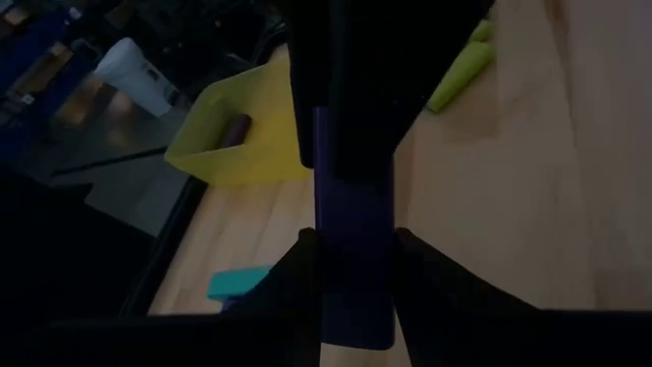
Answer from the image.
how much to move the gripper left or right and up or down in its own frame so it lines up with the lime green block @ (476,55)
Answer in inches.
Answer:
You'd move 4.7 in to the right and 2.6 in up.
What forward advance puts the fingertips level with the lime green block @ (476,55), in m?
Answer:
Still 0.217 m.
